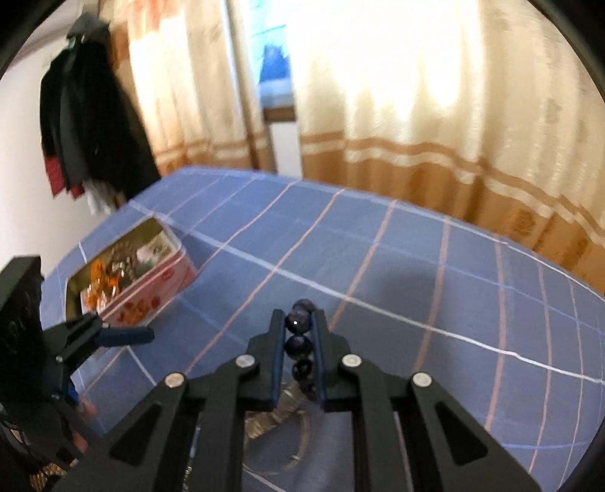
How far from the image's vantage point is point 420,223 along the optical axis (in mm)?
293

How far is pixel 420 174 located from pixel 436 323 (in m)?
0.569

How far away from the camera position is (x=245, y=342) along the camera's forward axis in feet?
0.663

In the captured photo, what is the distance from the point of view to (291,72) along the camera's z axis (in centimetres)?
52.5

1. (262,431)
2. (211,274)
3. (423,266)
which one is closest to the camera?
(262,431)

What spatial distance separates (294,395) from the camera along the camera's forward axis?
156 millimetres

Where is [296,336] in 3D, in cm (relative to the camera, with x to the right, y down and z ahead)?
(0.1, 3.8, 11.0)

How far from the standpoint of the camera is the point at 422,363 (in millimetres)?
163

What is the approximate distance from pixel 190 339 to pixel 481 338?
11.52 inches

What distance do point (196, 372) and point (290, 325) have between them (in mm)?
134

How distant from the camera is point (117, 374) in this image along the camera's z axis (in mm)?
175

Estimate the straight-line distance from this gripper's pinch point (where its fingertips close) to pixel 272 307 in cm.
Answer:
10.3

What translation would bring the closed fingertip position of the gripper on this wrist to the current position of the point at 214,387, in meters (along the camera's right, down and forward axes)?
(-0.026, 0.004, -0.068)

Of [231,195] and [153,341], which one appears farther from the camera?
[231,195]

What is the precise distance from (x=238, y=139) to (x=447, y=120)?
0.692 metres

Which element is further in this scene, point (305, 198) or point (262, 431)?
point (305, 198)

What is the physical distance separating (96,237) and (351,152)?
70.9 cm

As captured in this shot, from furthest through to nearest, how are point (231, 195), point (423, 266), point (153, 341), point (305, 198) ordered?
1. point (231, 195)
2. point (305, 198)
3. point (423, 266)
4. point (153, 341)

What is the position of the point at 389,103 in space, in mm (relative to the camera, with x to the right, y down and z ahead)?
(247, -404, 472)

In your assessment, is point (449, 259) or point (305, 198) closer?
point (449, 259)

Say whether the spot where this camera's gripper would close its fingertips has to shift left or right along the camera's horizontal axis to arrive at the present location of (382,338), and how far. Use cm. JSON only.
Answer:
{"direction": "right", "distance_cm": 7.7}

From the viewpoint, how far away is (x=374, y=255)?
0.866ft

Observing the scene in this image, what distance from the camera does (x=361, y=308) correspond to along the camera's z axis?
216 millimetres

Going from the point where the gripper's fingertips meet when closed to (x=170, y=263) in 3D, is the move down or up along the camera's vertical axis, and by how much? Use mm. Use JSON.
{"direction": "up", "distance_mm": 30}

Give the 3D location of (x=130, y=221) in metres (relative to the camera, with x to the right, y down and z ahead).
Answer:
(-0.371, -0.083, 0.423)

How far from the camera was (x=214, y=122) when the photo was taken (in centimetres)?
71.3

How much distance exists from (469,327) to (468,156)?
1.667 feet
